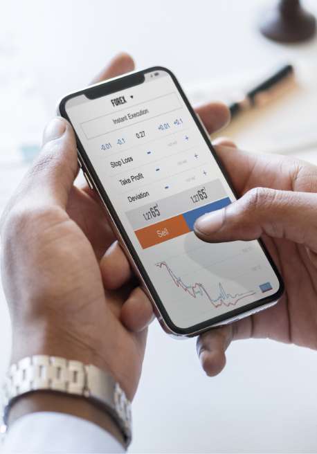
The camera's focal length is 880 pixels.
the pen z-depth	613 mm
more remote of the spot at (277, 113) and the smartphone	the spot at (277, 113)
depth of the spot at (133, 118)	490 mm
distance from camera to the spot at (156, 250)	468 mm
